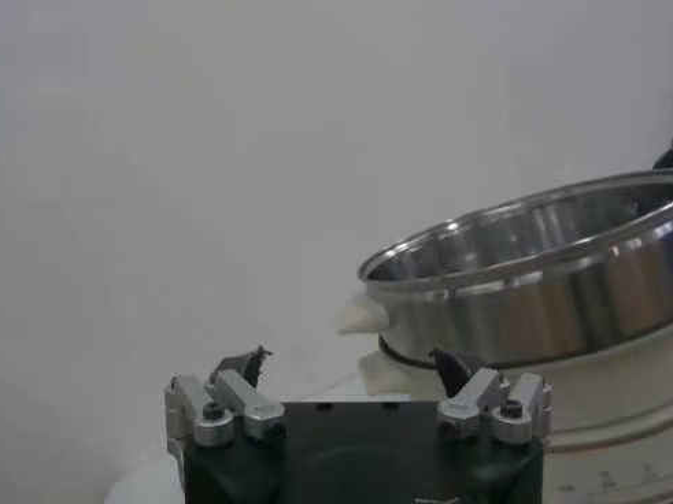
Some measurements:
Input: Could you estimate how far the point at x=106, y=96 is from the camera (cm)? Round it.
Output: 62 centimeters
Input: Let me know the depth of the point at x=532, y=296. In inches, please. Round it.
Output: 12 inches
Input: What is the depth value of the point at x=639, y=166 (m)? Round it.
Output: 0.88 meters
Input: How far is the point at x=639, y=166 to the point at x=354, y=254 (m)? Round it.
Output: 0.60 meters
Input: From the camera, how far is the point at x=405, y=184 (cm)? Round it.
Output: 76 centimeters
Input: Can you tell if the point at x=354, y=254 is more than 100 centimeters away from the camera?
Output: No
